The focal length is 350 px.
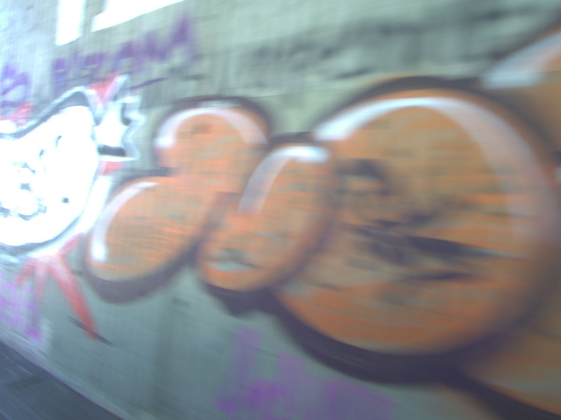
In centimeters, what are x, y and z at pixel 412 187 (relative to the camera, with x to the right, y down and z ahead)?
(50, -8, 134)

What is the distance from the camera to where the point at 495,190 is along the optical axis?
1.21m

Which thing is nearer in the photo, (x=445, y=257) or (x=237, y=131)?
(x=445, y=257)

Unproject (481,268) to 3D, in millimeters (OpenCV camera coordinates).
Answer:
(750, 214, 1338)

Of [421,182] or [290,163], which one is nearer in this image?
[421,182]

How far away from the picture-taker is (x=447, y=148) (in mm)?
1431

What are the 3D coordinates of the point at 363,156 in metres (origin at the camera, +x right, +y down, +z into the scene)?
(0.34, -0.21, 1.47)

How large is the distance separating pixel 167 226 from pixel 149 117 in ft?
2.35

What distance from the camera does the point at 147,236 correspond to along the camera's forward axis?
2.17 m

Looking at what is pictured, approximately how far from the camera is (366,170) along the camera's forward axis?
1.45 m

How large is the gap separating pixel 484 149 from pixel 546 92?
0.89ft

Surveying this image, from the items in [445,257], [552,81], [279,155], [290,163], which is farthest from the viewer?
[290,163]

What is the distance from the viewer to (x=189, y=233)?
201 centimetres

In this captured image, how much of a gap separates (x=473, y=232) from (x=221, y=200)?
1224 mm

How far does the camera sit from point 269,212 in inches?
70.1

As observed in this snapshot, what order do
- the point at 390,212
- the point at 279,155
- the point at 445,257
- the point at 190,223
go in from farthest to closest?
the point at 190,223
the point at 279,155
the point at 390,212
the point at 445,257

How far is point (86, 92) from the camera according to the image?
8.47ft

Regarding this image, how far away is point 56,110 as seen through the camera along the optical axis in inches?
109

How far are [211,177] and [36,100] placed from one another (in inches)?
85.9

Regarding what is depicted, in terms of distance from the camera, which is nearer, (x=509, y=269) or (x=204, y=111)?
(x=509, y=269)

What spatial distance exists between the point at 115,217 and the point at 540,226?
2322 mm

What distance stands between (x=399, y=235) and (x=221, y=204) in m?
0.95

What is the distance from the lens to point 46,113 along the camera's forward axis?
2.88 m
